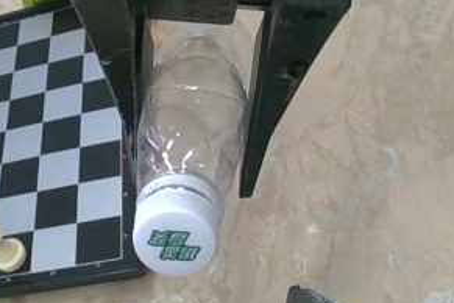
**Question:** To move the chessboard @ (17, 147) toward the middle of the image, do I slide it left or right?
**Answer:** right

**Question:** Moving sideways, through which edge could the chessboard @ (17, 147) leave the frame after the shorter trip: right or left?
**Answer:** left

